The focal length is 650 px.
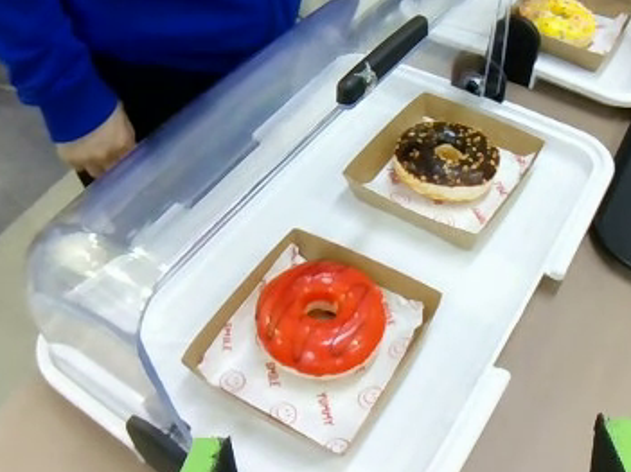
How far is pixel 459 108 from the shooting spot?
0.603 metres

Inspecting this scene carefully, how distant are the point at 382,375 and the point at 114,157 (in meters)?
0.448

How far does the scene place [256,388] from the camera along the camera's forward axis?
1.458 feet

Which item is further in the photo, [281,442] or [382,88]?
[382,88]

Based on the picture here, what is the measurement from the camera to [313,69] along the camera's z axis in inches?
14.88

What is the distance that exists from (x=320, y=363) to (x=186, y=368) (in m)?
0.094

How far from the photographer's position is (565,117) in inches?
25.13

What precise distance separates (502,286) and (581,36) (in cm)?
37.8

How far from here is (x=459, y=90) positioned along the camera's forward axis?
628 mm

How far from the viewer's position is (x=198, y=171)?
330 mm

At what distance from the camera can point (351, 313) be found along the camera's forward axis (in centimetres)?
44.6

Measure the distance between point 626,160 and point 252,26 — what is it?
439mm

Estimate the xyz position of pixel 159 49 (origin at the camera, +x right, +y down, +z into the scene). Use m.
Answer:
(-0.176, -0.208, 0.696)

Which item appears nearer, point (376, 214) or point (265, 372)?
point (265, 372)

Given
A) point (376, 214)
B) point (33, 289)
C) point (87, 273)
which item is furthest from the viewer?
point (376, 214)

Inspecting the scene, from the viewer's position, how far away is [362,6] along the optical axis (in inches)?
17.33

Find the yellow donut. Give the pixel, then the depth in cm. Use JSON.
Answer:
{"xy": [559, 18], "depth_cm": 70.5}

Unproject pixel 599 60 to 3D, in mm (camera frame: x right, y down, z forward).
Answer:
(318, -201, 670)
